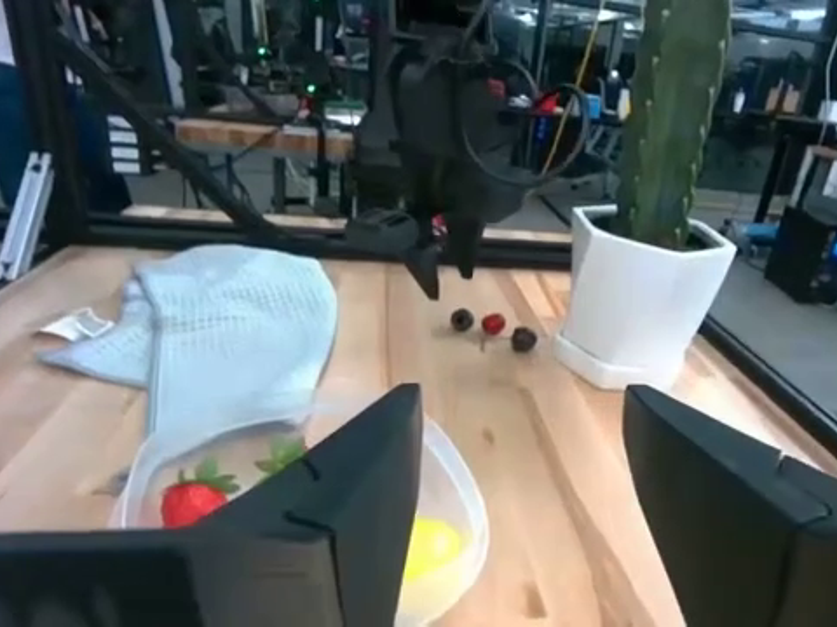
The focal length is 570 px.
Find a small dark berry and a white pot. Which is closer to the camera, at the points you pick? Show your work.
Small dark berry: pixel (461, 316), depth ~ 55.9 cm
White pot: pixel (644, 286), depth ~ 44.4 cm
Depths: 44.4 < 55.9
Closer: white pot
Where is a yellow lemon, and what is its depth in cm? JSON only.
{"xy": [435, 539], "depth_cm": 25.1}
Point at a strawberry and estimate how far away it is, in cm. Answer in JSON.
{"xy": [194, 497], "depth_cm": 28.9}
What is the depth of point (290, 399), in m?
0.403
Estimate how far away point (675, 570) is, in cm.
8.8
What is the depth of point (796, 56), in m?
3.756
